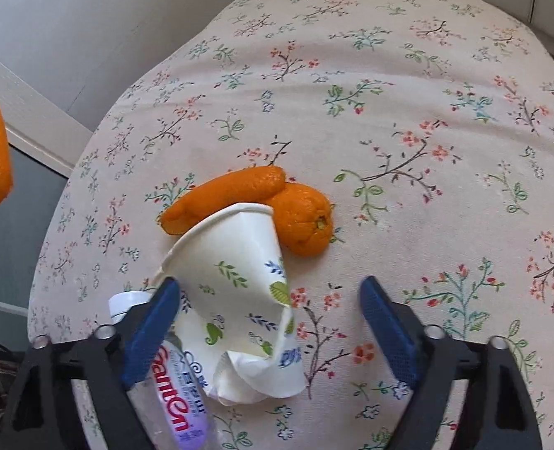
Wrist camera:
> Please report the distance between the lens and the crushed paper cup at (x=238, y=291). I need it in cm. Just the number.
9.9
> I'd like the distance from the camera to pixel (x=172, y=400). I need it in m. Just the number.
0.094
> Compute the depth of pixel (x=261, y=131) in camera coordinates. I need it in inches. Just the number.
6.8
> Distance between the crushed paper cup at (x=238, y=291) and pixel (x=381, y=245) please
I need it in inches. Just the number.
2.9
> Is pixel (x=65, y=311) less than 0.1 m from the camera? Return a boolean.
False
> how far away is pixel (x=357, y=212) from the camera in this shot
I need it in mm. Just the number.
132
